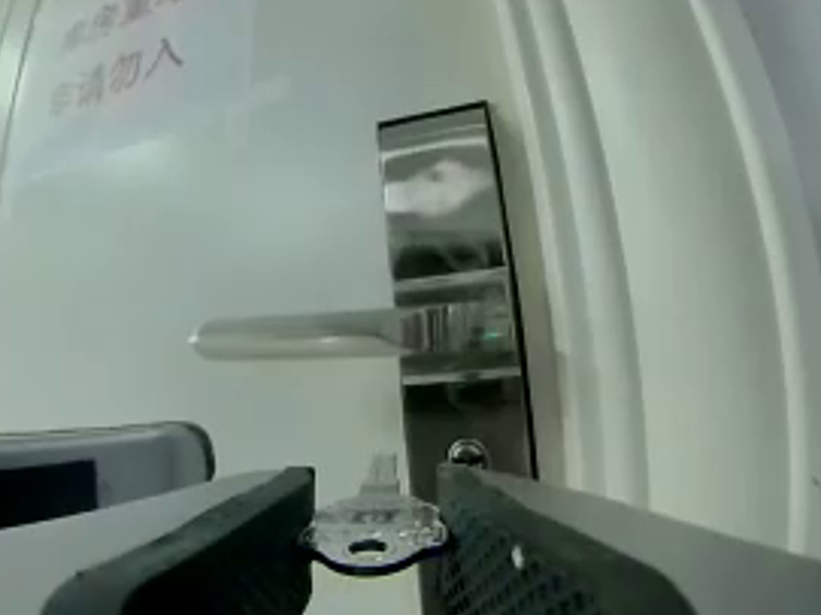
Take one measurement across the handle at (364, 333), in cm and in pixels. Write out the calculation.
True size ≈ 15.8 cm
Opposite edges: (192, 346), (509, 323)
Apparent size = √((509 - 192)² + (346 - 323)²) = 318 px
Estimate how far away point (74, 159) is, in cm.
37.3
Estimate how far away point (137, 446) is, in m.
0.11
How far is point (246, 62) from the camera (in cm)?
32.5
